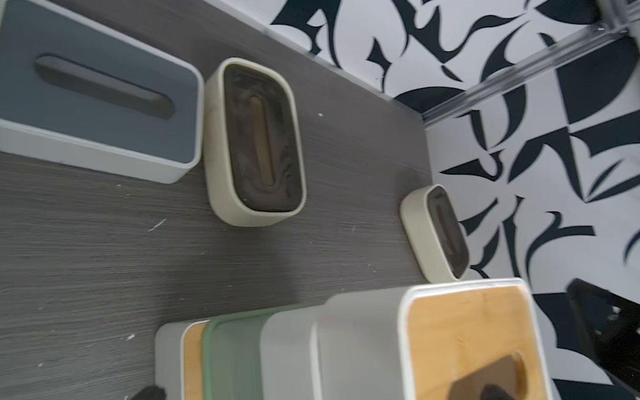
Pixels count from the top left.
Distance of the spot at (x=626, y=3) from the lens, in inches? The spot at (x=626, y=3) is at a depth of 25.7 inches.
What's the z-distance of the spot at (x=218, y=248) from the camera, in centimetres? Seen from the camera, the spot at (x=218, y=248) lies at a depth of 41.7 centimetres.
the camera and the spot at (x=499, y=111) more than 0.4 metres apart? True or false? true
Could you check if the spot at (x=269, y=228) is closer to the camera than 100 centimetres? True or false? true
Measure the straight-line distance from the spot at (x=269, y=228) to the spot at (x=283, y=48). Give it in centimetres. A string stretched from the spot at (x=269, y=228) to the spot at (x=283, y=48) would measure 32.7 centimetres.
